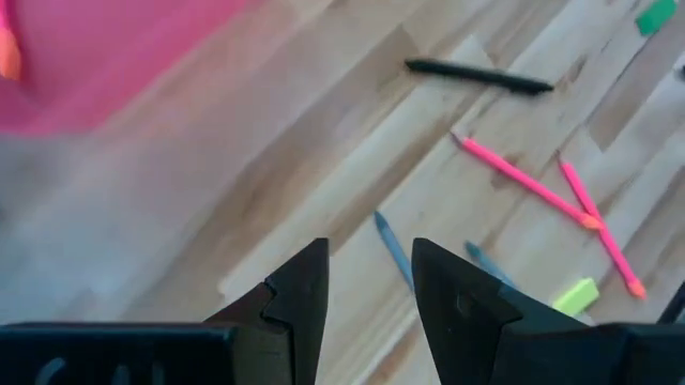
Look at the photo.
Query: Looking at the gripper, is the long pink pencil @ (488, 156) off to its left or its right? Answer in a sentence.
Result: Aligning the TCP with the long pink pencil @ (488, 156) requires a shift to the right.
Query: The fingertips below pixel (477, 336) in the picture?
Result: No.
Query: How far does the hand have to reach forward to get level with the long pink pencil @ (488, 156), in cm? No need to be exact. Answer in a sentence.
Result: Along the tool axis, the long pink pencil @ (488, 156) sits beyond the tool tip by 19cm.
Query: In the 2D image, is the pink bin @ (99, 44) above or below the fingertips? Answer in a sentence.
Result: In the 2D image, the pink bin @ (99, 44) is above the fingertips.
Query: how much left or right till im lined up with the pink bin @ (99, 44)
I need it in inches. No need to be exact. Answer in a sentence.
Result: Lining my fingers up with the pink bin @ (99, 44) takes a sideways move of 6in left.
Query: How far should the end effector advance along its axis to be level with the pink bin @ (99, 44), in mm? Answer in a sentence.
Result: Ignoring sideways offset, the pink bin @ (99, 44) is ahead of the fingertips along the gripper's pointing direction by 127mm.
